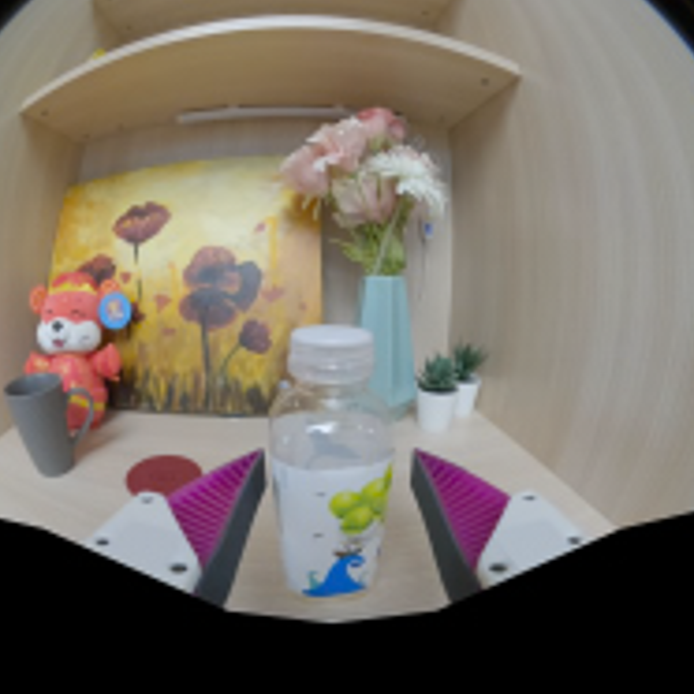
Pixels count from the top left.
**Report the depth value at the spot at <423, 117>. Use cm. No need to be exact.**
approx. 47 cm

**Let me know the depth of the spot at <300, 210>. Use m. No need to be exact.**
approx. 0.45 m

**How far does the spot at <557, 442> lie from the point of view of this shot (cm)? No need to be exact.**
approx. 30 cm

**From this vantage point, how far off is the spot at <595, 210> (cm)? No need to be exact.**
approx. 23 cm

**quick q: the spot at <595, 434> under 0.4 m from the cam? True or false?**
true

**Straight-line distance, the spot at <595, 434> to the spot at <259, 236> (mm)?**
approx. 492 mm

